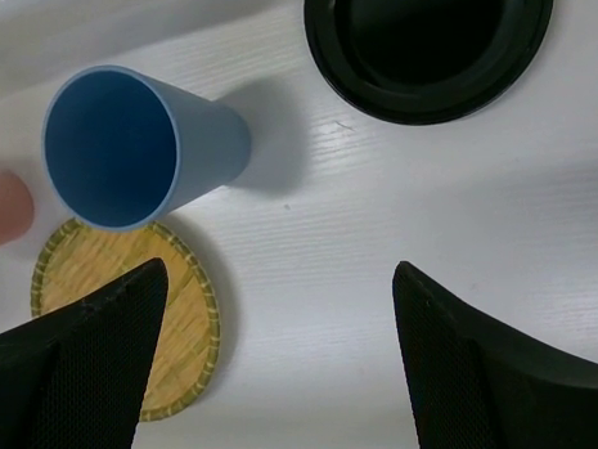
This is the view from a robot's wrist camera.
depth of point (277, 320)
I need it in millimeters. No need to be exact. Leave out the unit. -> 393
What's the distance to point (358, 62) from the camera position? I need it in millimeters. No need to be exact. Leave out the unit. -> 329
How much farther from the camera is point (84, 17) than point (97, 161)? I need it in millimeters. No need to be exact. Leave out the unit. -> 90
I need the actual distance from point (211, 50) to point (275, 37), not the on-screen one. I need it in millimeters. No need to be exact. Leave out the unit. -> 51
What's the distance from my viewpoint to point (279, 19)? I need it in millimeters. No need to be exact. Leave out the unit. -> 353
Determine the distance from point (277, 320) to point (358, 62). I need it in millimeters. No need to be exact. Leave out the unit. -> 200
